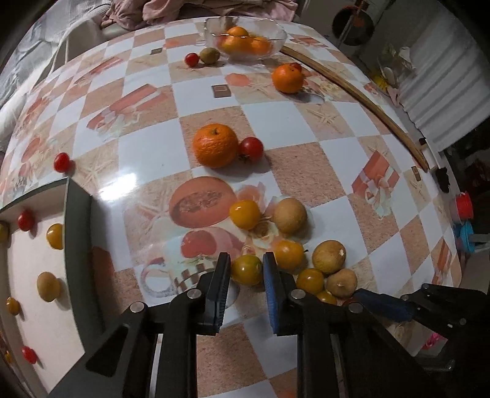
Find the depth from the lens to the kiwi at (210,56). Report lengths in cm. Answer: 18.3 centimetres from the camera.
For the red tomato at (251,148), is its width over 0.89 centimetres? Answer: Yep
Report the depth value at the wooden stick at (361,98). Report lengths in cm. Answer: The wooden stick at (361,98) sits about 21.7 centimetres away.
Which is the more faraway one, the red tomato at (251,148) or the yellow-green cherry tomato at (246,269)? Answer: The red tomato sits farther back.
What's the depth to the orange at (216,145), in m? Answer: The depth is 0.128 metres.
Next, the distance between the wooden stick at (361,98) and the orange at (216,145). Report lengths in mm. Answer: Straight line: 254 millimetres.
